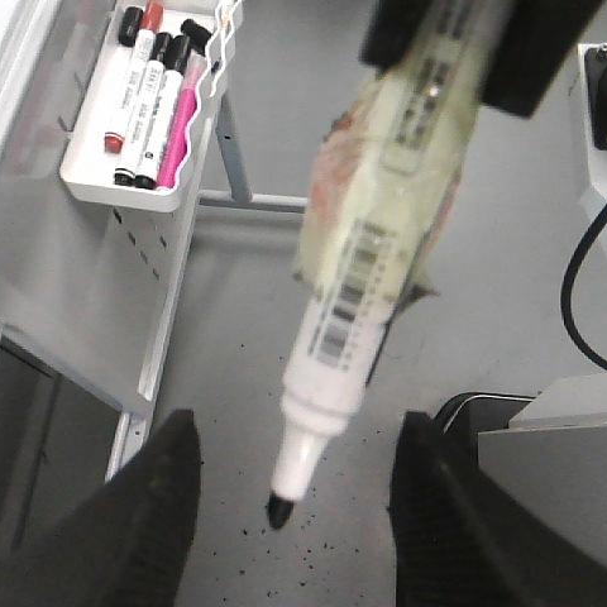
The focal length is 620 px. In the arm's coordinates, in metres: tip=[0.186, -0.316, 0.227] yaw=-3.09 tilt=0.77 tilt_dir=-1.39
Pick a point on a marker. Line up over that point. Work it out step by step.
Marker: pixel (380, 252)
Spot straight below the gripper: (295, 455)
Gap right in the image ≈ 0.015 m
Gap up in the image ≈ 0.027 m
Image right, in the arm's axes = (cos(yaw), sin(yaw)) = (cos(-3.09), sin(-3.09)) = (-0.999, -0.052)
Image up, in the arm's axes = (-sin(yaw), cos(yaw)) = (0.052, -0.999)
Move = gap right * image right + gap up * image up = 0.015 * (-0.999, -0.052) + 0.027 * (0.052, -0.999) = (-0.014, -0.028) m
New position = tip + move = (0.186, -0.316) + (-0.014, -0.028) = (0.172, -0.344) m
Distance to move = sqrt((-0.014)^2 + (-0.028)^2) = 0.031 m
Lined up to begin with (within 0.02 m)? 0.031 >= 0.02, so no
